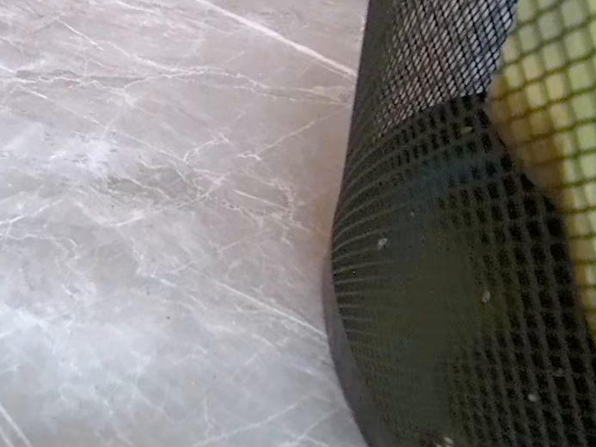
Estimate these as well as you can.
pixel 7,319 observed depth: 7.1 in.
3D distance between pixel 586,52 and pixel 7,319: 6.8 in.
farther-by pixel 95,147 vs pixel 543,89: 4.9 in.
distance camera to pixel 285,161: 9.6 in.
pixel 178,230 distance from pixel 141,141: 1.9 in.
